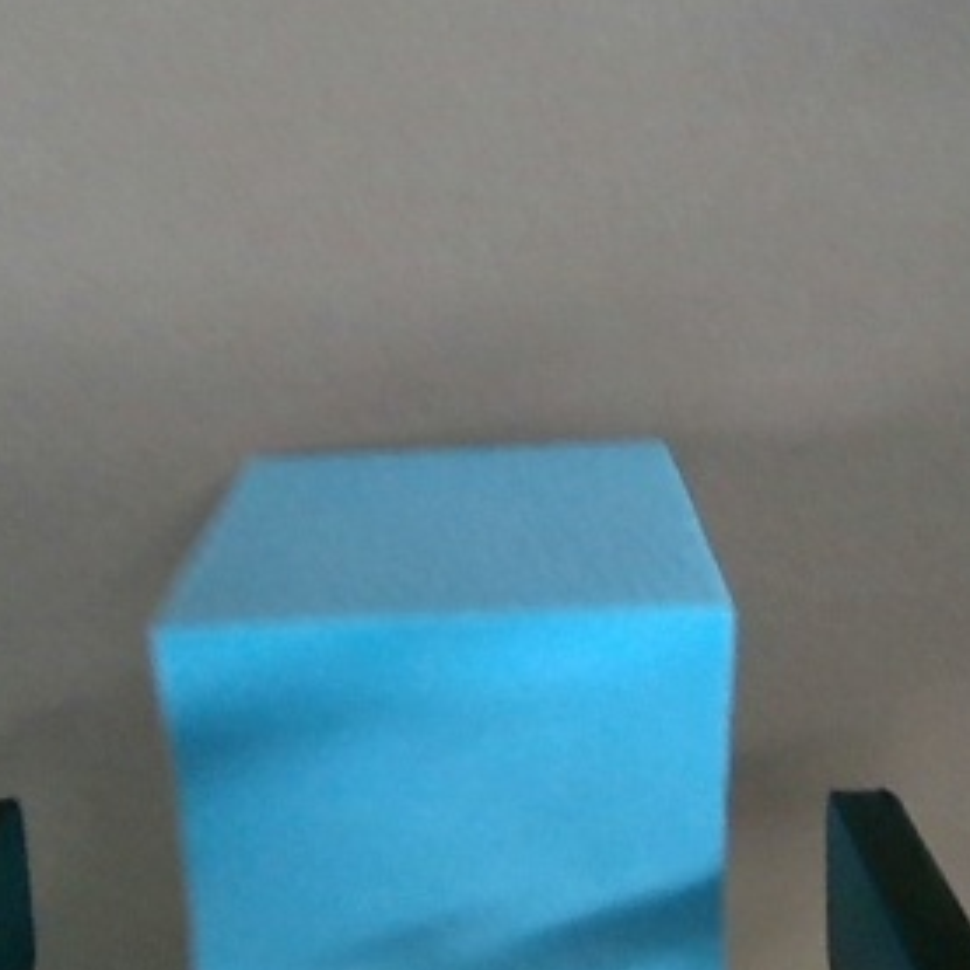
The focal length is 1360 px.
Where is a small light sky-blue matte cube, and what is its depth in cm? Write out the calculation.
Position in the image: (446, 670)
Edges: (179, 804), (725, 777)
Apparent size = √((725 - 179)² + (804 - 777)²) = 547 px
Real size ≈ 5.3 cm
Distance = focal length × real size / apparent size = 1360 × 5.3 / 547 = 13.2 cm
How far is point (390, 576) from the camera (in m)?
0.14
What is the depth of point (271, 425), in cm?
18.6
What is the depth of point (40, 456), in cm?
18.6
